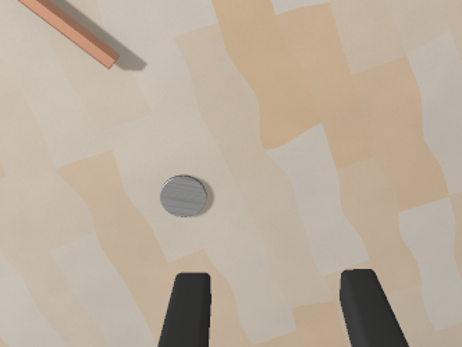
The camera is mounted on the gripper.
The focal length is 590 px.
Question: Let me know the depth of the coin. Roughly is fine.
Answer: Approx. 26 cm

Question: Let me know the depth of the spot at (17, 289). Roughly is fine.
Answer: Approx. 27 cm

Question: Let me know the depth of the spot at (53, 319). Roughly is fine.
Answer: Approx. 28 cm

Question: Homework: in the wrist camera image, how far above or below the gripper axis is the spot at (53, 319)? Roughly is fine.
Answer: Down: 9 cm

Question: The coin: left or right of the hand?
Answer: Left

